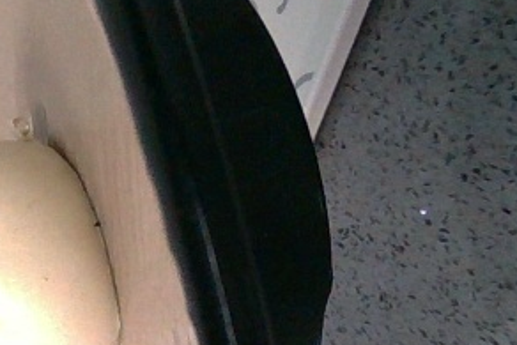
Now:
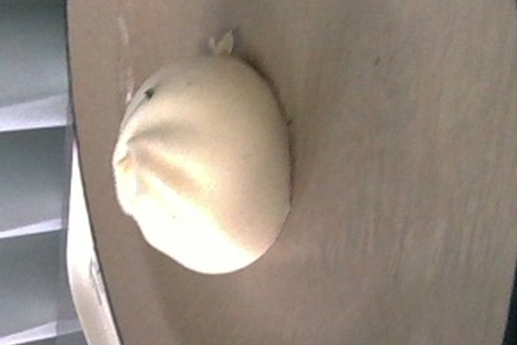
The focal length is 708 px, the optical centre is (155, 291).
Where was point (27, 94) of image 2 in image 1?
out of view
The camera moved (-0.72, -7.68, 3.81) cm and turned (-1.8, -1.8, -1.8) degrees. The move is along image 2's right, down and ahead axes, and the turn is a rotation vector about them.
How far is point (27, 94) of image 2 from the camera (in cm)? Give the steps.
Match in image 1: out of view, so can't triangulate
Depth by eye ≈ 47.4 cm
